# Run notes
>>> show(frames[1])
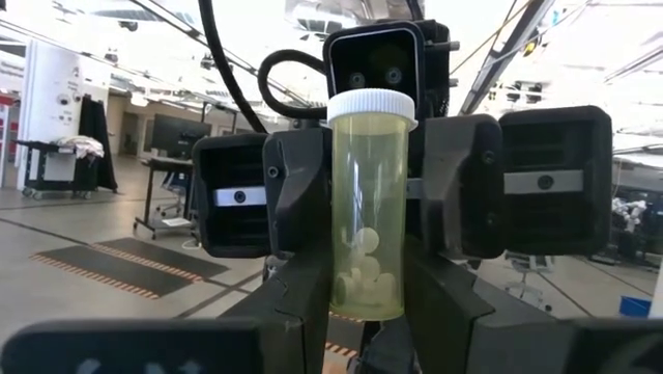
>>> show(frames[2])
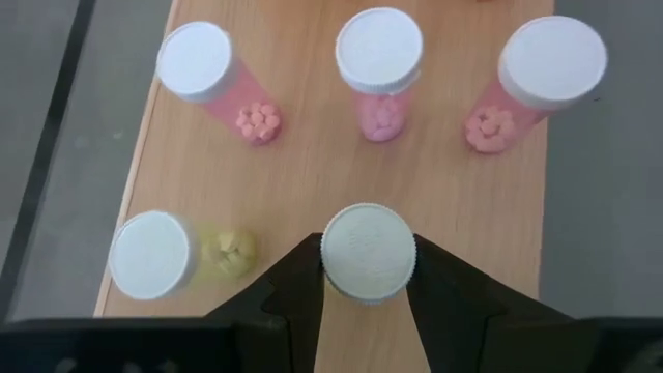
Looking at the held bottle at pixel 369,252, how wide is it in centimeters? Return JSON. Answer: {"result_cm": 2.5}
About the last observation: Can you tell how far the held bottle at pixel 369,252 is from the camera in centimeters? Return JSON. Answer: {"result_cm": 9.0}
